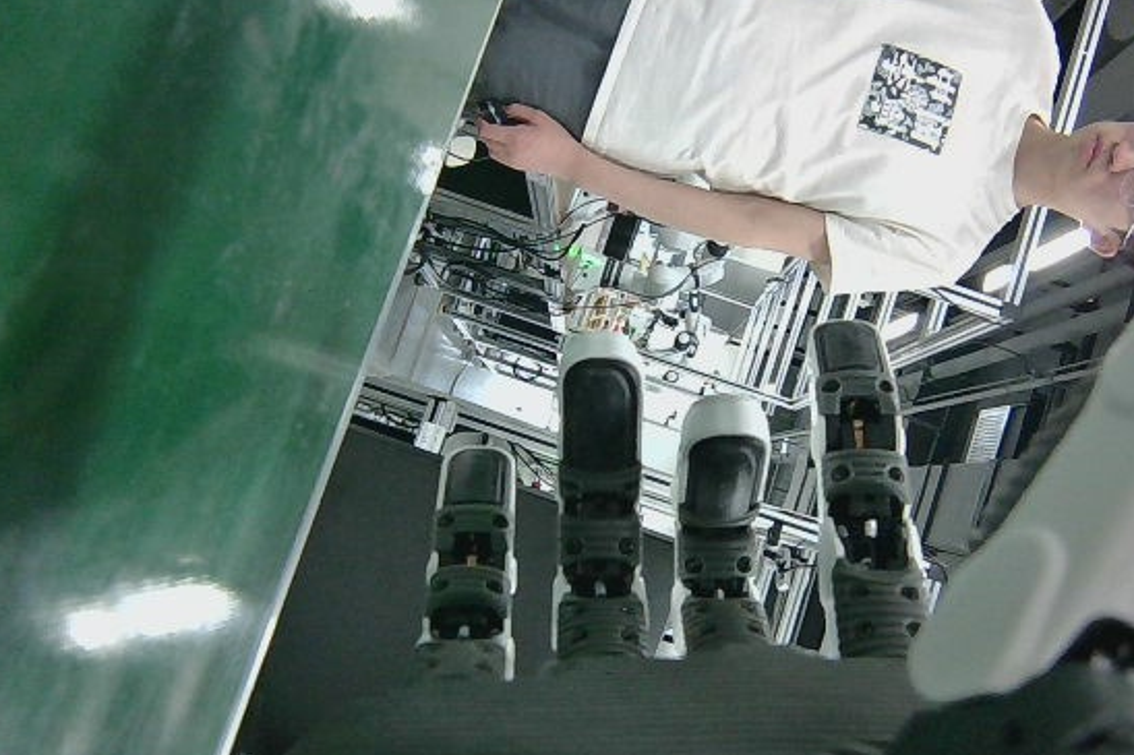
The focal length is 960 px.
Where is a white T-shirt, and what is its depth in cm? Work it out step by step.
Location: (872, 110)
Opposite edges: (629, 6), (1014, 148)
Size in pixels = √((1014 - 629)² + (148 - 6)²) = 410 px
Physical size ≈ 57.1 cm
Distance from the camera = focal length · physical size / size in pixels = 960 · 57.1 / 410 = 133.7 cm
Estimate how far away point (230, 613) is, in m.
0.20
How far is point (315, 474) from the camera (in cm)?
22.0
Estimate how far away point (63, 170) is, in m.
0.10
